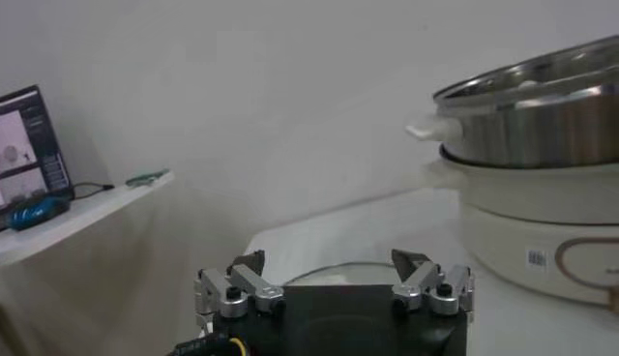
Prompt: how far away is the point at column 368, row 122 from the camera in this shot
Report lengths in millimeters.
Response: Roughly 698 mm from the viewpoint.

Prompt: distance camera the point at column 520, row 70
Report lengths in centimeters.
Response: 45.1 cm or so.

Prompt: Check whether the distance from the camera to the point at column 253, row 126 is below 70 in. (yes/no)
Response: yes

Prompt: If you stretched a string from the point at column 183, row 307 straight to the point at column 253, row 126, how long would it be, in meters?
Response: 0.543 m or so.

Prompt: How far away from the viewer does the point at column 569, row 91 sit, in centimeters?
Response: It's roughly 24.5 cm from the lens.

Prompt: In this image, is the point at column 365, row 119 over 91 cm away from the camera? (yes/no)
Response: no

